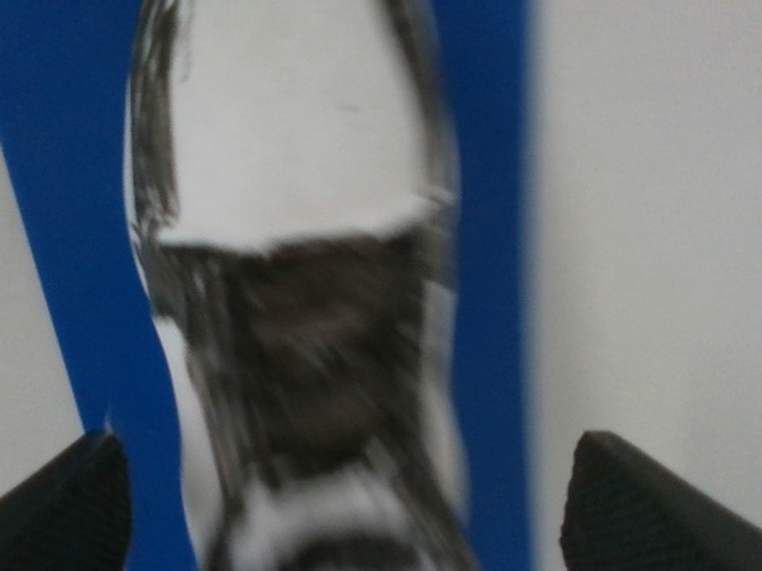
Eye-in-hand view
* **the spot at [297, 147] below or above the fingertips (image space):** above
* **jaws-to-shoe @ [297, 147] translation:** 1 cm left; 5 cm up; 2 cm forward
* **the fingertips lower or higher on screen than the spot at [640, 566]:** higher
